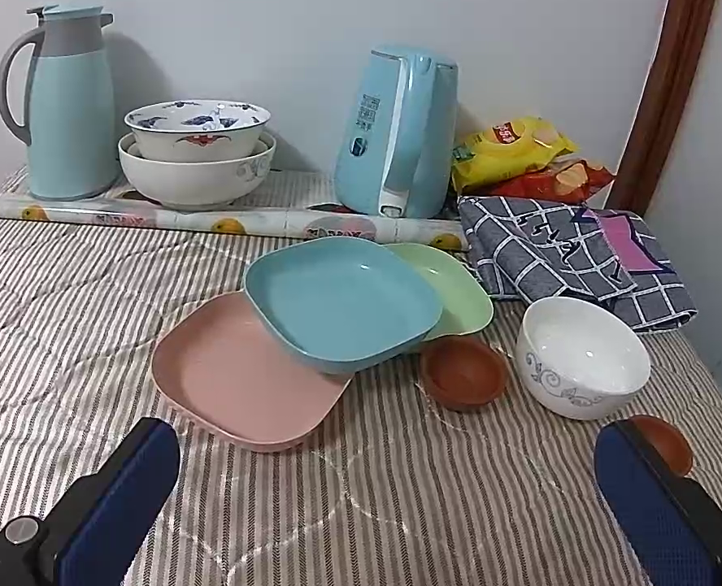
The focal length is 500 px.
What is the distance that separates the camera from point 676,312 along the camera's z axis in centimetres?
49.5

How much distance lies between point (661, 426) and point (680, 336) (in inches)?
8.20

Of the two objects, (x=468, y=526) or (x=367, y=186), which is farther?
(x=367, y=186)

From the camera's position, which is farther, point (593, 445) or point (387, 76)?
point (387, 76)

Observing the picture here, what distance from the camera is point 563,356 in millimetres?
428

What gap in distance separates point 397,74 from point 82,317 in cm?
41.0

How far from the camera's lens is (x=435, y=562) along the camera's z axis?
0.928 feet

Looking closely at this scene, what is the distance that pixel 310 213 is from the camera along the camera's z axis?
0.56 m

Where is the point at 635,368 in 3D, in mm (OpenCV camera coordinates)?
(238, 67, 385)

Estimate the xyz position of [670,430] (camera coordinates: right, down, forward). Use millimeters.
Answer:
(264, 120, 358)

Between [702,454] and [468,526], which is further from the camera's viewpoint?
[702,454]

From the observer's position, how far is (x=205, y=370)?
38.1 centimetres

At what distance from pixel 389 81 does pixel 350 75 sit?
0.14 metres

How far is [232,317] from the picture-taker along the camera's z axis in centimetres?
41.7

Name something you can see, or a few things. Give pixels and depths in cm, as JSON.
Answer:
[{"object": "pink plate", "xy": [242, 379], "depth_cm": 37.9}, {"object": "folded checked cloth", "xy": [576, 252], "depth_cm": 54.2}, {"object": "blue kettle", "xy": [401, 130], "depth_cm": 48.8}, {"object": "blue plate", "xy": [344, 303], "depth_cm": 42.3}, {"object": "white bowl", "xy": [584, 354], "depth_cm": 42.8}, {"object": "green plate", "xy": [458, 284], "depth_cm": 50.1}]

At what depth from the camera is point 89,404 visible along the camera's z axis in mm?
337

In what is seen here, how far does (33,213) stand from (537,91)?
715 mm

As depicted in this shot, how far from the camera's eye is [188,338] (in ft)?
1.27
